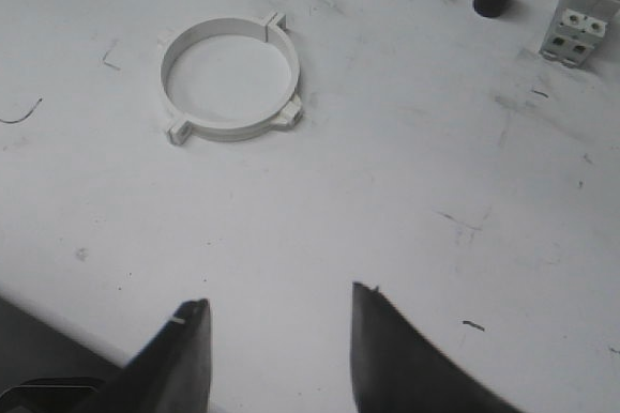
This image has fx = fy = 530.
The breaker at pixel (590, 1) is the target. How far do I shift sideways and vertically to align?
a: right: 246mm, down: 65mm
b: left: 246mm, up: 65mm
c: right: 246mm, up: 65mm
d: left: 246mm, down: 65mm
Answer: c
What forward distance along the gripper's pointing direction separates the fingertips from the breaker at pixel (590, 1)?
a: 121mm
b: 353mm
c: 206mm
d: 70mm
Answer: b
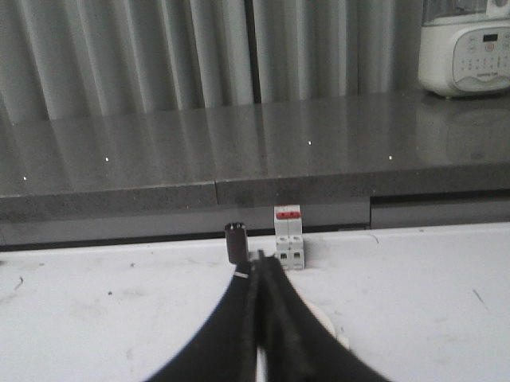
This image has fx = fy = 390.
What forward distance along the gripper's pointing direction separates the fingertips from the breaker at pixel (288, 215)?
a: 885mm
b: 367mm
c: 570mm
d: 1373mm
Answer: b
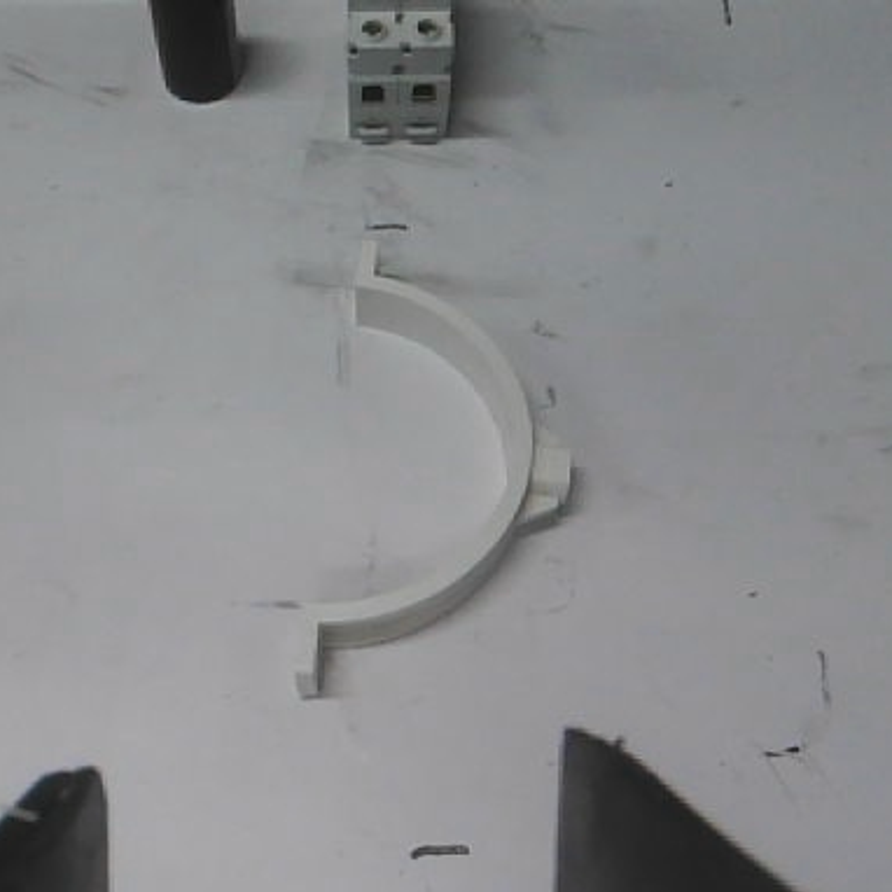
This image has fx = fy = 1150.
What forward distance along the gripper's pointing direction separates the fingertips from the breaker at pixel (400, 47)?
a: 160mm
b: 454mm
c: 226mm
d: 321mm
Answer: d
